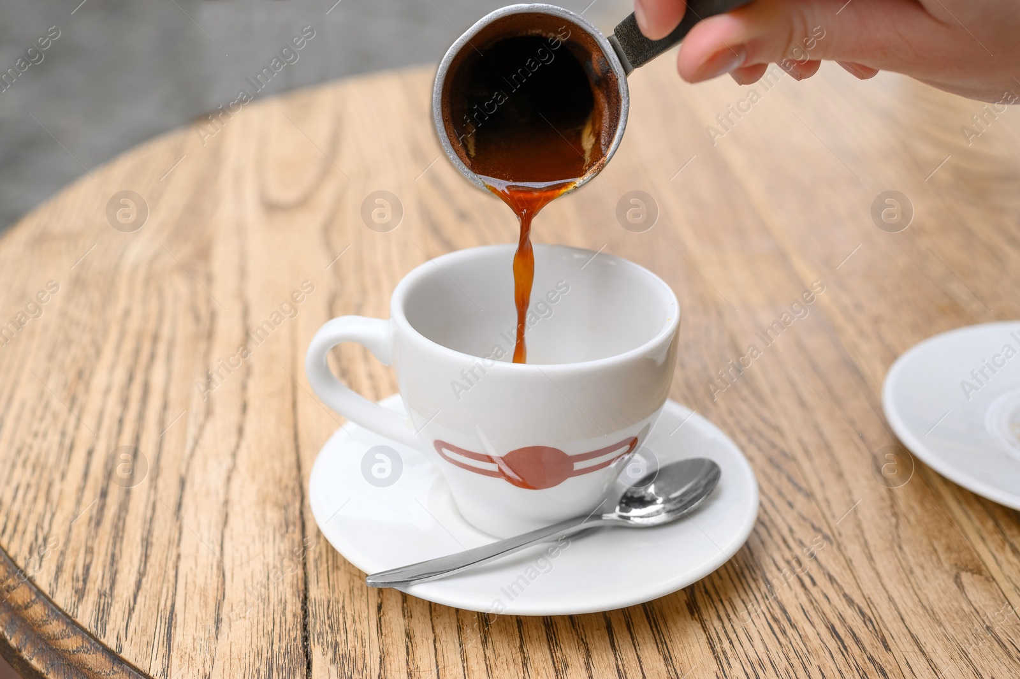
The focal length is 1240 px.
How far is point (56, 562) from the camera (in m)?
0.402
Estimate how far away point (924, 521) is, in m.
0.419
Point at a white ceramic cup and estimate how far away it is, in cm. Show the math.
Location: (510, 404)
Edge pixels: (311, 382), (672, 370)
Apparent size = sqrt((672 - 311)^2 + (382 - 370)^2) = 361 px
Real size: about 11.9 cm
Depth = focal length * real size / apparent size = 1240 * 11.9 / 361 = 40.9 cm
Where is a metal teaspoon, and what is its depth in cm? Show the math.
Location: (628, 513)
Edge pixels: (371, 586), (720, 473)
Apparent size = sqrt((720 - 371)^2 + (586 - 473)^2) = 367 px
Real size: about 12.2 cm
Depth = focal length * real size / apparent size = 1240 * 12.2 / 367 = 41.2 cm
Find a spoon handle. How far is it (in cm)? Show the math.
Location: (477, 554)
Edge pixels: (370, 585), (602, 518)
Apparent size = sqrt((602 - 370)^2 + (585 - 518)^2) = 241 px
Real size: about 7.5 cm
Depth = focal length * real size / apparent size = 1240 * 7.5 / 241 = 38.6 cm
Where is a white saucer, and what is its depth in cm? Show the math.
Location: (528, 572)
Edge pixels: (314, 514), (749, 532)
Apparent size = sqrt((749 - 314)^2 + (532 - 514)^2) = 435 px
Real size: about 14.1 cm
Depth = focal length * real size / apparent size = 1240 * 14.1 / 435 = 40.2 cm
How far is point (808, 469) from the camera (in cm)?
44.5
